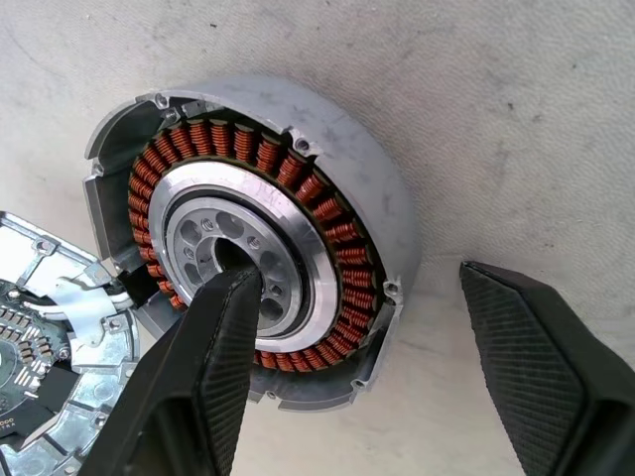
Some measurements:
(1) Tell me: point (21, 29) or point (245, 66), which is nearer the camera? Answer in a sentence.
Solution: Point (245, 66) is closer to the camera.
(2) depth from camera for the motor housing at (299, 169)
(Unit: cm) Roughly is fine. Answer in a sentence.
Solution: Its depth is about 8 cm.
(3) how far away is point (444, 192) from the camera in this shot
(Unit: cm) Roughly is fine. Tell me briefly.
Solution: Approximately 10 cm.
(4) Less than 10 cm between the lens and point (510, 400)?
Solution: yes
(5) Please report the distance between the lens and point (441, 45). (Unit: cm) Roughly is fine. Tell me briefly.
Solution: About 8 cm from the camera.
(6) Depth reading at point (126, 127), in cm? Roughly is fine. Tell me briefly.
Solution: Around 10 cm.
